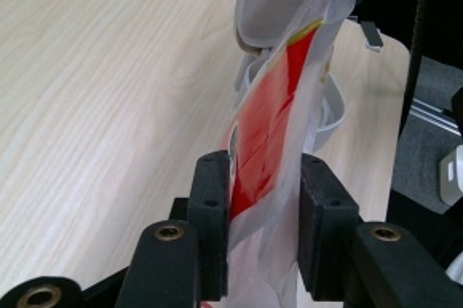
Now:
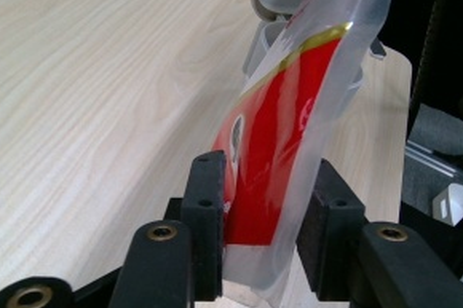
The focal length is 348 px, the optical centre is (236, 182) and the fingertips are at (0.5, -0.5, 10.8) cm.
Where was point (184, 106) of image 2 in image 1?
[180, 127]
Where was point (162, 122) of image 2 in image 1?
[159, 147]
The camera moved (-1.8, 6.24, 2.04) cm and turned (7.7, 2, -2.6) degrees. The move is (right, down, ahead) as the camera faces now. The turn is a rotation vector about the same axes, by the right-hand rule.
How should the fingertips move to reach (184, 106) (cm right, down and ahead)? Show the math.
Same point in image 1: (180, 127)
Lens distortion: small
Corrected for the turn = (180, 127) rotated by (-7.7, -2, 2.6) degrees = (170, 171)
Shift in y = 171 − 106 = 65 px
Pixels from centre = 171 − 182 = -11 px
Depth = (focal length × move down − pixels from centre × move ahead) / shift = (348 × 6.24 − (-11) × 2.04) / 65 = (2171.52 − (-22.44)) / 65 = 2193.96 / 65 = 33.8 cm
Right of the camera = (x − centre x) × depth / focal length = (184 − 236) × 33.8 / 348 = -5.1 cm
Down from the camera = (y − centre y) × depth / focal length = (106 − 182) × 33.8 / 348 = -7.4 cm
From the fingertips = (right, down, depth) − fingertips = (-5.1, -7.4, 33.8) − (0.5, -0.5, 10.8) = (-5.6, -6.9, 23.0) cm
Between the fingers? no
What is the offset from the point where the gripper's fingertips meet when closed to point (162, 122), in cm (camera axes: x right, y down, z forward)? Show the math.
Same point in image 1: (159, 147)
Lens distortion: small
Corrected for the turn = (159, 147) rotated by (-7.7, -2, 2.6) degrees = (147, 190)
Shift in y = 190 − 122 = 68 px
Pixels from centre = 190 − 182 = 8 px
Depth = (focal length × move down − pixels from centre × move ahead) / shift = (348 × 6.24 − 8 × 2.04) / 68 = (2171.52 − 16.32) / 68 = 2155.2 / 68 = 31.7 cm
Right of the camera = (x − centre x) × depth / focal length = (162 − 236) × 31.7 / 348 = -6.7 cm
Down from the camera = (y − centre y) × depth / focal length = (122 − 182) × 31.7 / 348 = -5.5 cm
From the fingertips = (right, down, depth) − fingertips = (-6.7, -5.5, 31.7) − (0.5, -0.5, 10.8) = (-7.2, -5.0, 20.9) cm
Between the fingers? no
